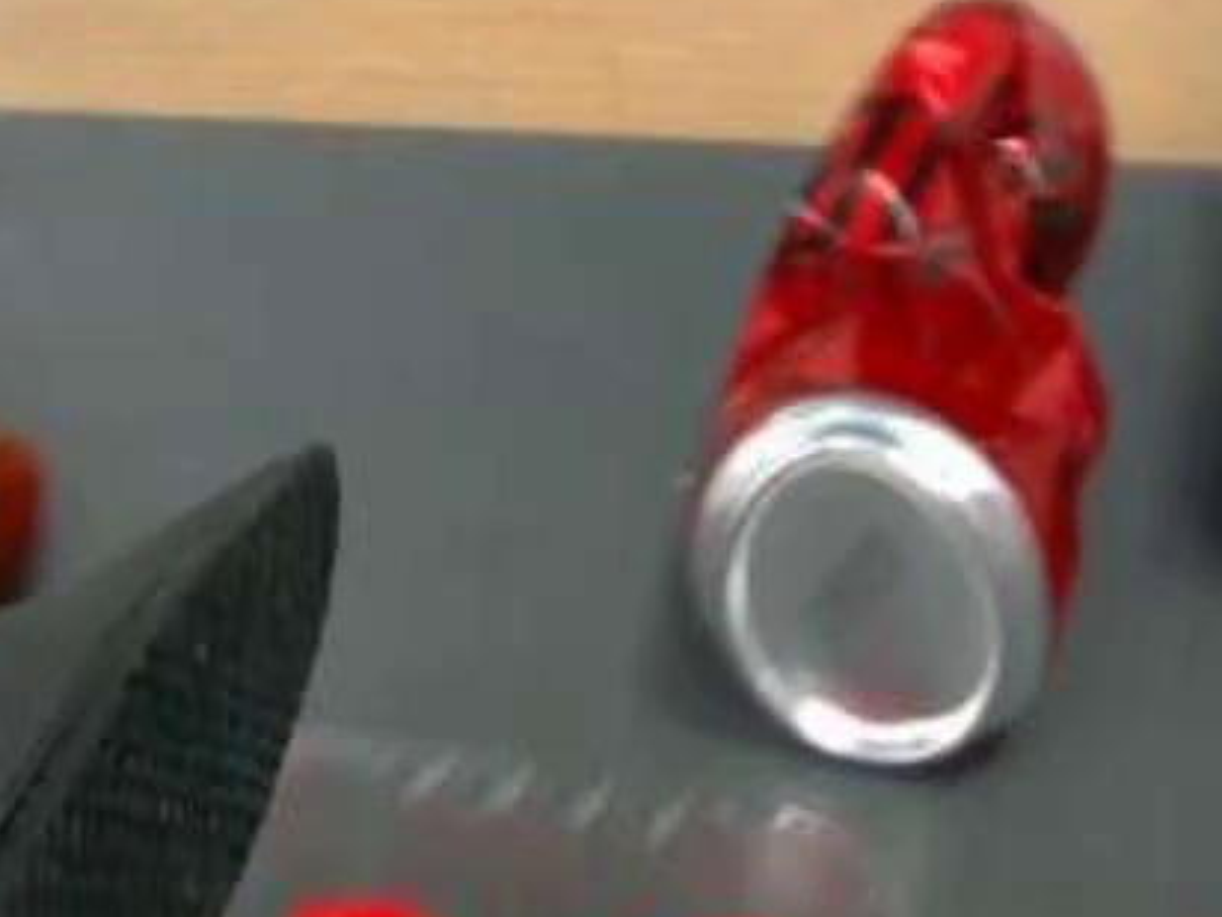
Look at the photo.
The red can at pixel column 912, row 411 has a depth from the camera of 21.6 centimeters.
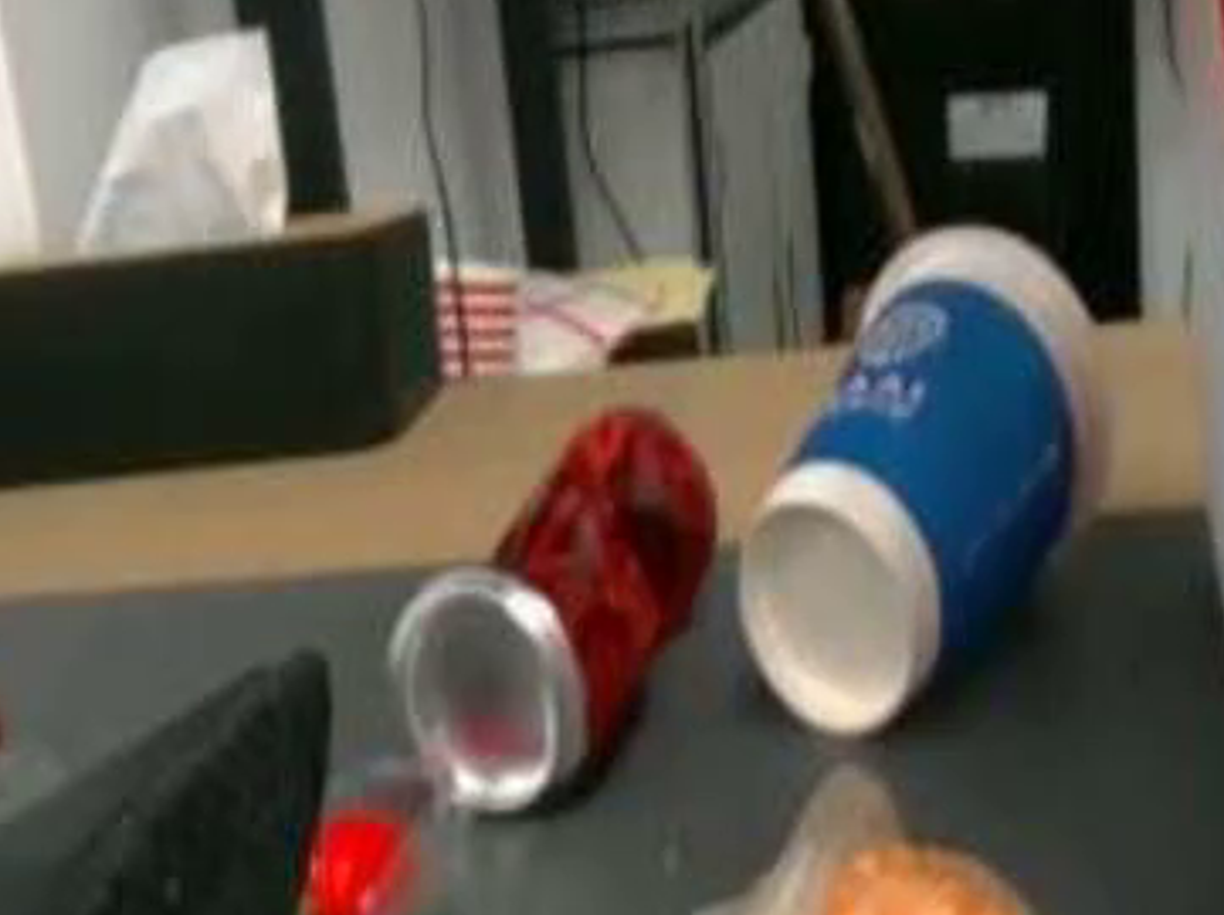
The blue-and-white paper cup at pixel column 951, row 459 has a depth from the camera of 47.4 centimeters.
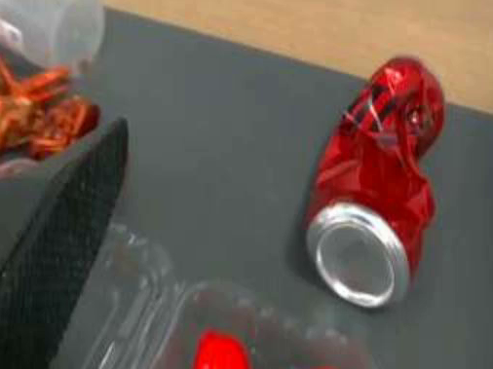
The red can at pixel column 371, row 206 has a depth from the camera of 26.5 centimeters.
